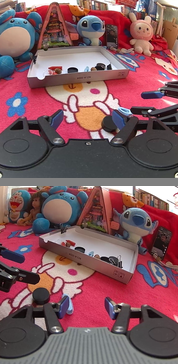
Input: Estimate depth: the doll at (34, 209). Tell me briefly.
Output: Close to 48.2 centimeters.
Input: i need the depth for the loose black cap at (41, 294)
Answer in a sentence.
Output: I'd estimate 17.9 centimeters.
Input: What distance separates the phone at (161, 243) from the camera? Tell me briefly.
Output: Estimated at 41.8 centimeters.
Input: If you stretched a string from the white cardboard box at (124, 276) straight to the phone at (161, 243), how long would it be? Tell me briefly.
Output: About 35.5 centimeters.
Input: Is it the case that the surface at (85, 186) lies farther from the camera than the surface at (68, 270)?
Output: Yes.
